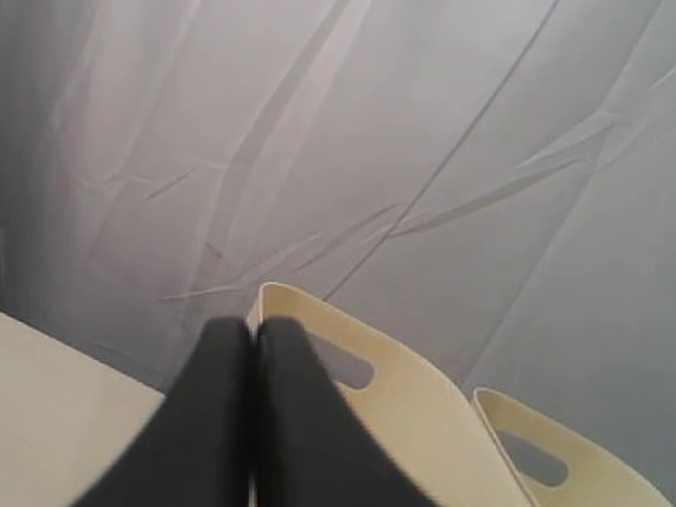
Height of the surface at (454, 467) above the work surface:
11.1 cm.
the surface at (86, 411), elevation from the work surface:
0.0 cm.
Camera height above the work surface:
32.1 cm.
